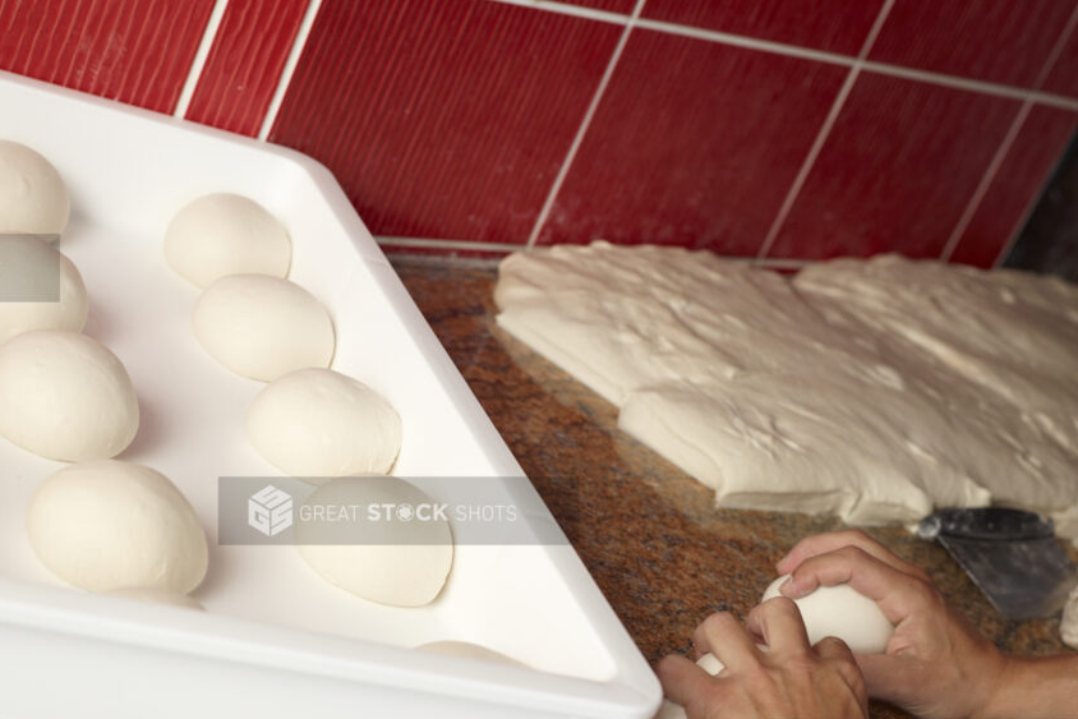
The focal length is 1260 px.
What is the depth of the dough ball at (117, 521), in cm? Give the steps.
Opposite edges: (27, 533), (205, 533)
Actual span ≈ 12.3 cm
Span in the image = 205 − 27 = 178 px
Distance = focal length × actual span ÷ span in the image = 1260 × 12.3 ÷ 178 = 87.1 cm
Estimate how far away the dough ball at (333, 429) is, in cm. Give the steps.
Opposite edges: (246, 424), (402, 424)
Actual span ≈ 13.3 cm
Span in the image = 402 − 246 = 156 px
Distance = focal length × actual span ÷ span in the image = 1260 × 13.3 ÷ 156 = 107.4 cm
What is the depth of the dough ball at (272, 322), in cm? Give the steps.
Opposite edges: (193, 328), (334, 328)
Actual span ≈ 13.2 cm
Span in the image = 334 − 193 = 141 px
Distance = focal length × actual span ÷ span in the image = 1260 × 13.2 ÷ 141 = 118.0 cm
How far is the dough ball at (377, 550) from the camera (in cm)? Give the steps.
Opposite edges: (298, 547), (454, 547)
Actual span ≈ 12.3 cm
Span in the image = 454 − 298 = 156 px
Distance = focal length × actual span ÷ span in the image = 1260 × 12.3 ÷ 156 = 99.3 cm
